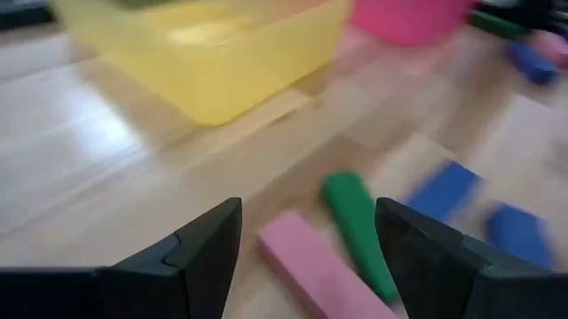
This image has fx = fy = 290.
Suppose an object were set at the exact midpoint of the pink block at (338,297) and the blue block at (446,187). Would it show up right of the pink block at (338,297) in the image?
yes

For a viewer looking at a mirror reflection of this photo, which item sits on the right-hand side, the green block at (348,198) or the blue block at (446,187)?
the green block

